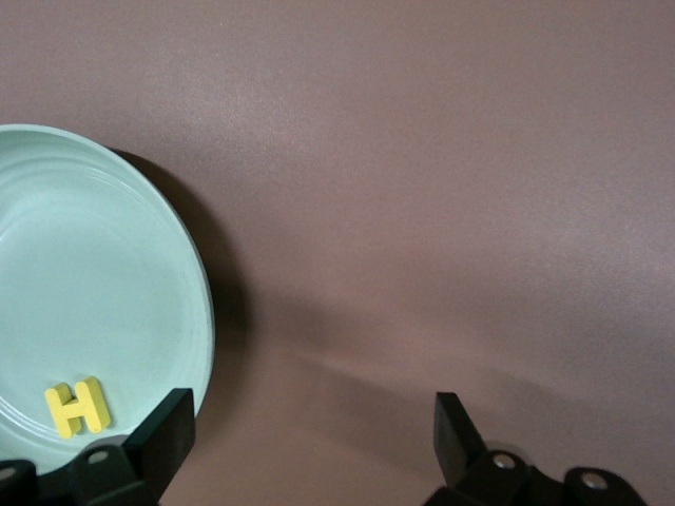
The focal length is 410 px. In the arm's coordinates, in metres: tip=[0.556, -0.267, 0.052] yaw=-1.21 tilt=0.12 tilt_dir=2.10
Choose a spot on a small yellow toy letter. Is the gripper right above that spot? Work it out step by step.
Small yellow toy letter: pixel (90, 406)
Spot straight below the gripper: (334, 360)
Gap right in the image ≈ -0.142 m
Gap up in the image ≈ -0.027 m
Image right, in the arm's axes = (cos(yaw), sin(yaw)) = (cos(-1.21), sin(-1.21)) = (0.353, -0.936)
Image up, in the arm's axes = (-sin(yaw), cos(yaw)) = (0.936, 0.353)
Move = gap right · image right + gap up · image up = -0.142 · (0.353, -0.936) + (-0.027) · (0.936, 0.353) = (-0.075, 0.123) m
Goal = tip + move = (0.556, -0.267) + (-0.075, 0.123) = (0.481, -0.144) m
Length of the move = √((-0.075)² + 0.123²) = 0.144 m
Lined up (within 0.02 m)? 0.144 ≥ 0.02, so no
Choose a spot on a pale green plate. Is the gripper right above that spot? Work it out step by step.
Pale green plate: pixel (107, 299)
Spot straight below the gripper: (334, 360)
Gap right in the image ≈ -0.129 m
Gap up in the image ≈ 0.034 m
Image right, in the arm's axes = (cos(yaw), sin(yaw)) = (cos(-1.21), sin(-1.21)) = (0.353, -0.936)
Image up, in the arm's axes = (-sin(yaw), cos(yaw)) = (0.936, 0.353)
Move = gap right · image right + gap up · image up = -0.129 · (0.353, -0.936) + 0.034 · (0.936, 0.353) = (-0.014, 0.133) m
Goal = tip + move = (0.556, -0.267) + (-0.014, 0.133) = (0.542, -0.134) m
Length of the move = √((-0.014)² + 0.133²) = 0.134 m
Lined up (within 0.02 m)? 0.134 ≥ 0.02, so no
